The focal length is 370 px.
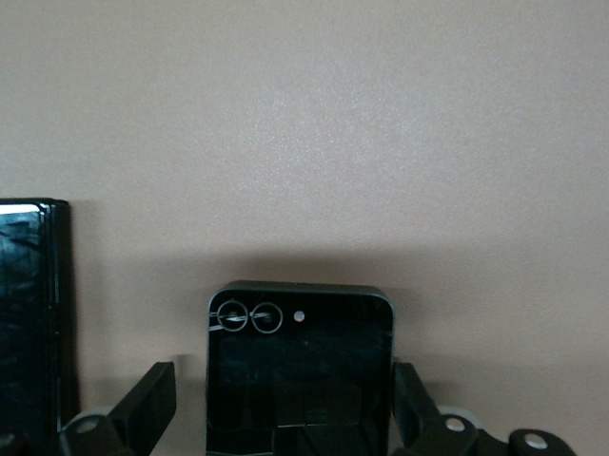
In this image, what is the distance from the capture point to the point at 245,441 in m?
0.137

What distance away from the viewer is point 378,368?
0.137 meters

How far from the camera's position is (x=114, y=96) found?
0.496 ft

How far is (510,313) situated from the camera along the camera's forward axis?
0.496 ft

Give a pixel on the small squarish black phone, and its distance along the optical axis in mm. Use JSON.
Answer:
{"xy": [299, 381], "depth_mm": 137}

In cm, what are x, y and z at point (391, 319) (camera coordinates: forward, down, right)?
(13.7, 3.3, 3.1)

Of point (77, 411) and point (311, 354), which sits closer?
point (311, 354)

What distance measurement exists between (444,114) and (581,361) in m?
0.117

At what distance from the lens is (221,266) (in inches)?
6.05

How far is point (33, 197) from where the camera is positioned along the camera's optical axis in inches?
6.10

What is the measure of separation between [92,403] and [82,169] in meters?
0.101

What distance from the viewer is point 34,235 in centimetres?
14.5

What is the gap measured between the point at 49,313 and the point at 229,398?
82mm

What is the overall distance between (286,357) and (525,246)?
0.106 meters

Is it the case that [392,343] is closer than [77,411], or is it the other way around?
[392,343]

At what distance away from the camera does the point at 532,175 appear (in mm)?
148

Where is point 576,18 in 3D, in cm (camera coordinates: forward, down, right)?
(14.3, -8.4, 10.5)
